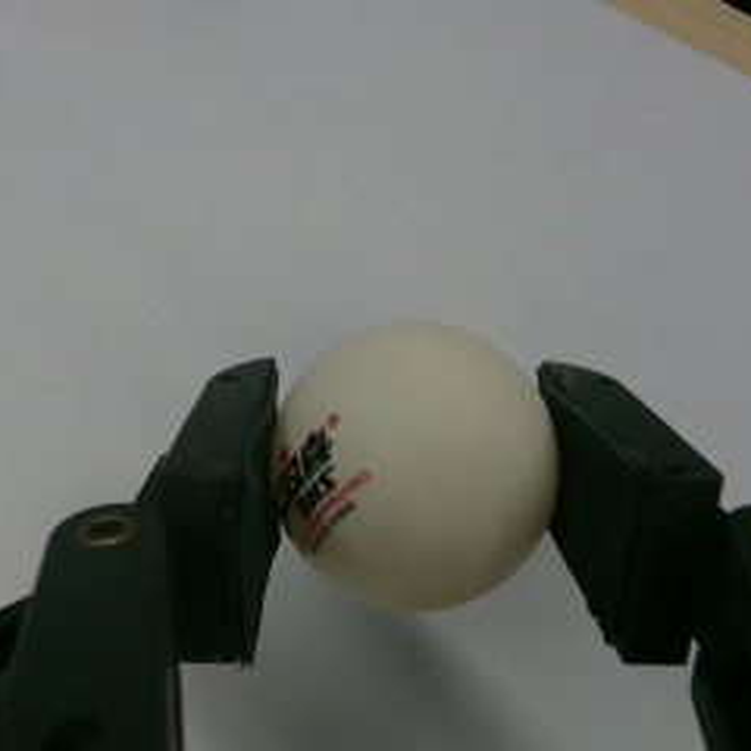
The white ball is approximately 0.035 m in width.
